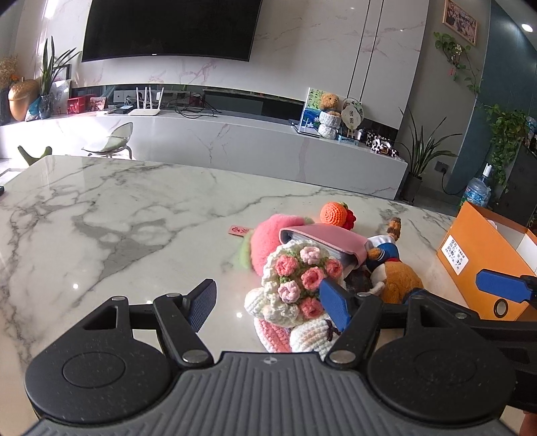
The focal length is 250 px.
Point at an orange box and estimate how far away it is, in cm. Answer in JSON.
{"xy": [483, 258], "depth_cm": 27.4}
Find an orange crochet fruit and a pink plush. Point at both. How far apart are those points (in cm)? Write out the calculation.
Orange crochet fruit: at (334, 212), depth: about 37.6 cm
Pink plush: at (269, 234), depth: about 25.6 cm
Gap across the image: about 10.4 cm
Depth gap = 37.6 - 25.6 = 12.0 cm
Distance = sqrt(gap across the image^2 + depth gap^2) = sqrt(10.4^2 + 12.0^2) = 15.9 cm
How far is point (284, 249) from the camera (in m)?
0.188
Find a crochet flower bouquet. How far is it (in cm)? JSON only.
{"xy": [299, 278], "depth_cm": 17.4}
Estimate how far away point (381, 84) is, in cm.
148.1
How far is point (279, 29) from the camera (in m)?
1.262
